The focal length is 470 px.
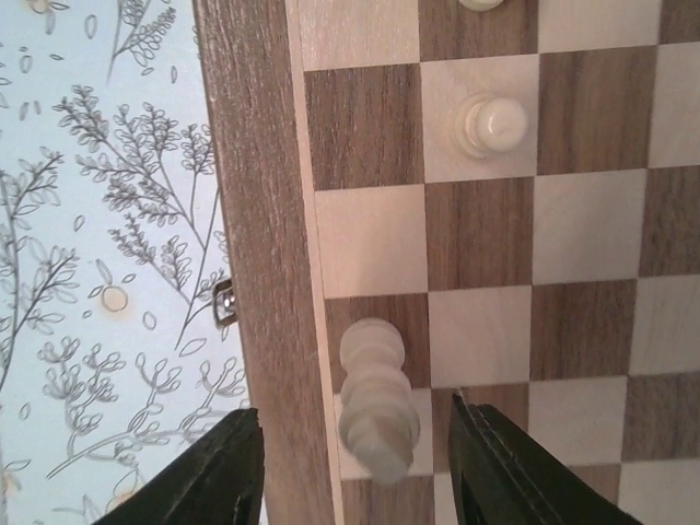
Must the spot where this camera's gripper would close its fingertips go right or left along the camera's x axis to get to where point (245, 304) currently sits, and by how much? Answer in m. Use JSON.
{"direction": "left", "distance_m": 0.034}

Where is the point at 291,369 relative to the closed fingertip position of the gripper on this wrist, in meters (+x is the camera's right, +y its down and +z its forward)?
(-0.021, -0.003, 0.046)

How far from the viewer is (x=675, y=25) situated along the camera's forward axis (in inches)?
4.55

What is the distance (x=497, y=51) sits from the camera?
0.118 m

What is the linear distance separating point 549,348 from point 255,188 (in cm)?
9.7

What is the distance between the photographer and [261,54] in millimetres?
120

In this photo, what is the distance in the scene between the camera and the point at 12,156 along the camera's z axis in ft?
0.495

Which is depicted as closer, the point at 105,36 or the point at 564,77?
the point at 564,77

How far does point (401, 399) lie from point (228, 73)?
9.1 cm

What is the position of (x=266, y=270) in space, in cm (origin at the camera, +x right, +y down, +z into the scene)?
(-2.4, 0.2, 13.4)

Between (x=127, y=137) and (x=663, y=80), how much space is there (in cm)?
15.4

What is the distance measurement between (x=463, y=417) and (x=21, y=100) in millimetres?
159

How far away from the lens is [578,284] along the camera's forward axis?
133 mm

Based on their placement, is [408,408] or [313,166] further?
[313,166]

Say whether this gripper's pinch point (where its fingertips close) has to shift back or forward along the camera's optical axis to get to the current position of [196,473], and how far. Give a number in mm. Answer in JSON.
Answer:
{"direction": "back", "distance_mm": 29}

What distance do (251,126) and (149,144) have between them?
0.045m

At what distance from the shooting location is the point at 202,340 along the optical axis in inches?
6.52

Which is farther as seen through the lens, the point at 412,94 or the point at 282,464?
the point at 282,464

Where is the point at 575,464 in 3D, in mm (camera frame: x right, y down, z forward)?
(72, 64, 147)

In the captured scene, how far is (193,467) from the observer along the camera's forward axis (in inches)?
2.67

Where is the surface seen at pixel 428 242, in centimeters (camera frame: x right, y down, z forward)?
(2.2, -0.6, 13.1)

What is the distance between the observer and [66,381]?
0.170 meters

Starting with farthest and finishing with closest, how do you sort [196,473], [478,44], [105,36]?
[105,36] → [478,44] → [196,473]

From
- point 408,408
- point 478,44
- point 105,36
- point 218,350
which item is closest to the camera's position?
point 408,408

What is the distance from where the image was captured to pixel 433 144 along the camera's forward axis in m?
0.124

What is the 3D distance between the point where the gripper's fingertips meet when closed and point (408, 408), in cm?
1.0

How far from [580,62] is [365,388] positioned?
97 mm
